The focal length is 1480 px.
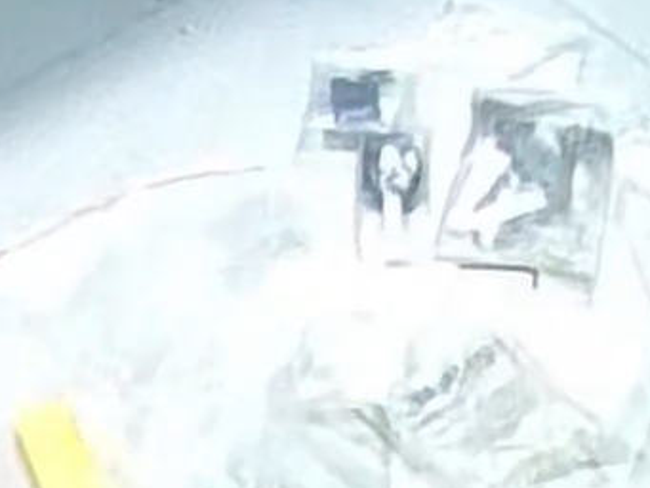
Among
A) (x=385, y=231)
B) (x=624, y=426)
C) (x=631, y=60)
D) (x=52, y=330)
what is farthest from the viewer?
(x=631, y=60)

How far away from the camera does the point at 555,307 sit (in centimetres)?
79.8

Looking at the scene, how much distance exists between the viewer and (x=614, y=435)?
732 mm

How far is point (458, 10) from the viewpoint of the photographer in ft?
3.121

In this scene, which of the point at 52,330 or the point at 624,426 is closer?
the point at 52,330

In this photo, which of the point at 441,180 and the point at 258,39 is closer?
the point at 441,180

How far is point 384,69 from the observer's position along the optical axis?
0.903 m

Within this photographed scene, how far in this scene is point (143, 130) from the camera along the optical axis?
0.879m

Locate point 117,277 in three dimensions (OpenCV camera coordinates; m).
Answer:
(-0.090, 0.015, 0.656)

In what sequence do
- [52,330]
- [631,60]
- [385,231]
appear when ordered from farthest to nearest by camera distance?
[631,60], [385,231], [52,330]

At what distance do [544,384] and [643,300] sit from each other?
0.080 m

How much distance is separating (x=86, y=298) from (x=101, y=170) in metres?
0.237

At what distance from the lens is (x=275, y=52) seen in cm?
91.7

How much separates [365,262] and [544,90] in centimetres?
17.1

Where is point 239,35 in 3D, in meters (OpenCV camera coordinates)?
(-0.053, -0.131, 0.937)

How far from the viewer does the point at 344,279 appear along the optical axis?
810mm

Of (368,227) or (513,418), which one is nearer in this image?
(513,418)

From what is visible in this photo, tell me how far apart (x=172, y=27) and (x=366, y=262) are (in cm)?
22.2

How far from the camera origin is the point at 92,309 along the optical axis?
65.6cm

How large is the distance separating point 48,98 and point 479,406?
0.314m

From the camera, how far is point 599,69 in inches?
36.37

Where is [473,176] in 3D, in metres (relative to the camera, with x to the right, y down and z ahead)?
(0.085, -0.039, 0.846)

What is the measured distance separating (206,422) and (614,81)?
1.223 ft
